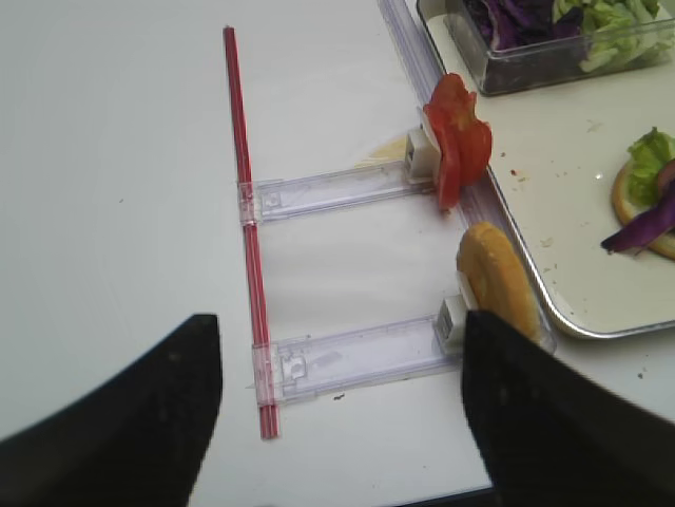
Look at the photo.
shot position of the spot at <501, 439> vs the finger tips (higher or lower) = lower
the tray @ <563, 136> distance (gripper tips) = 0.368 m
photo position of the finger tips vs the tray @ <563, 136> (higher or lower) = lower
